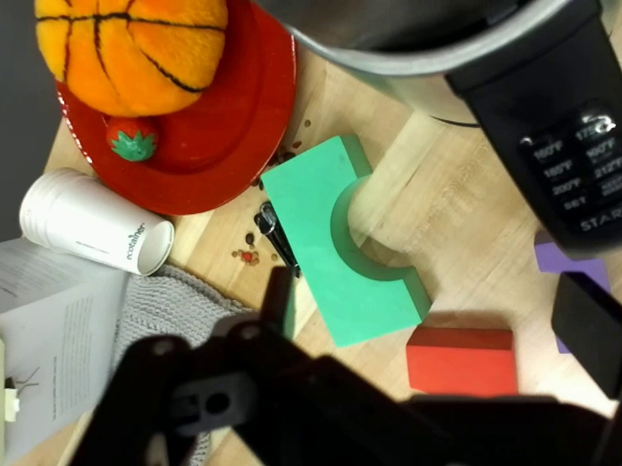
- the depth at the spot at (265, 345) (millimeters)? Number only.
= 109
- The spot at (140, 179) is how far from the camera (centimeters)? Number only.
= 45.8
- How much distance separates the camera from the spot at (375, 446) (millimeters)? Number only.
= 73
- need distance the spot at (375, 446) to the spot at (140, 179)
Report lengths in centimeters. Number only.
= 42.8
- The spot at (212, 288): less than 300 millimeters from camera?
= no
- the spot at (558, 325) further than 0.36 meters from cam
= no
